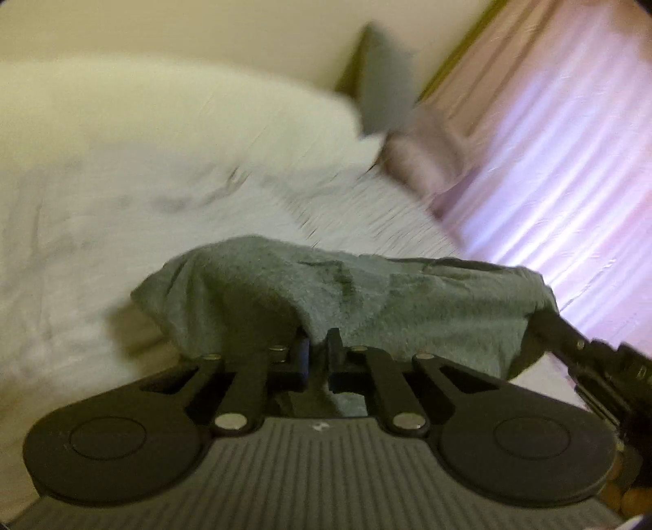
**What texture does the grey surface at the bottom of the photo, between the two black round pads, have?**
Fine parallel ridges

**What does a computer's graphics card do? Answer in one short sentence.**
It produces the images that are shown on the screen.

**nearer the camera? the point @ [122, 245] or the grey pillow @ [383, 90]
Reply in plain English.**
The closer one is the point @ [122, 245].

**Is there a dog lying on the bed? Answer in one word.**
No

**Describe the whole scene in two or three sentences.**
A black gripper holds a piece of grey-green cloth above a bed with pale bedding. Behind it are a cream headboard and some cushions. Light comes through a pinkish-purple curtain on the right.

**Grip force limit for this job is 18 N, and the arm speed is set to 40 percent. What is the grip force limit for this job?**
18 N

